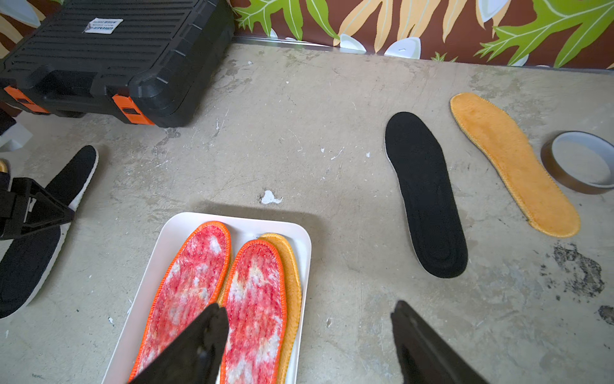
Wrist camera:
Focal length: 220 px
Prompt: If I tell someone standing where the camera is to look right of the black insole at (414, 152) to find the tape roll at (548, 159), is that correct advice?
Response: yes

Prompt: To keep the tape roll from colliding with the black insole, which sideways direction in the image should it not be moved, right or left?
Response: left

